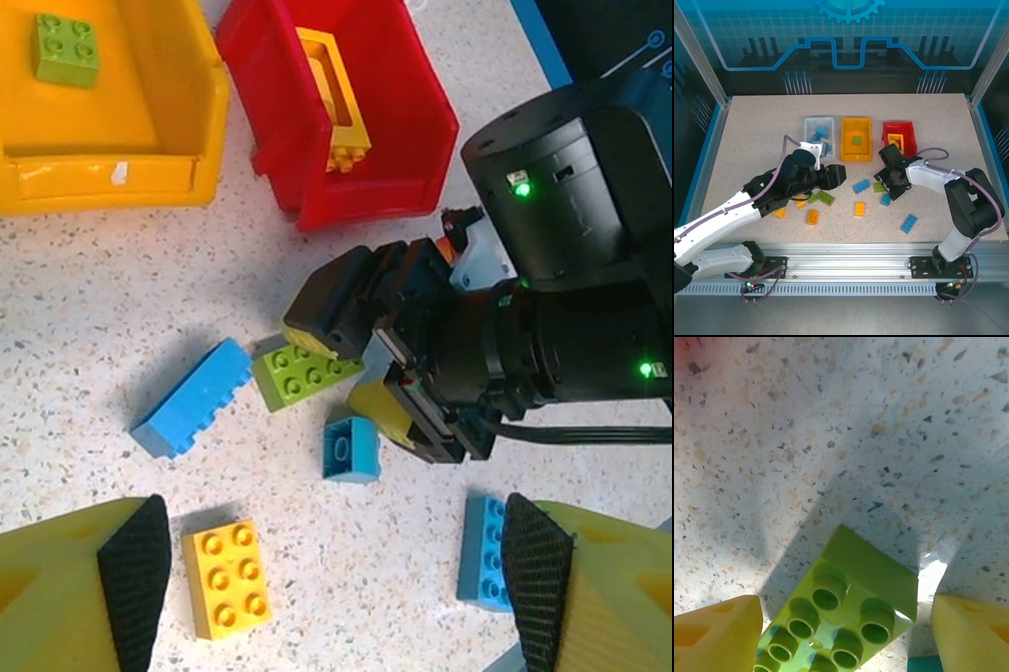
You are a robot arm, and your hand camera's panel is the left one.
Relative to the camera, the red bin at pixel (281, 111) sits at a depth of 15.3 inches.
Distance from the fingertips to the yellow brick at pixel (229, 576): 8.9 inches.
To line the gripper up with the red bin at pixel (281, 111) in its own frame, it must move 0.1 inches up.
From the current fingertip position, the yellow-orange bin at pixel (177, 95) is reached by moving 3.7 inches left, 0.6 inches up and 11.9 inches forward.
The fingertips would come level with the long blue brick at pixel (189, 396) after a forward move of 7.2 inches.
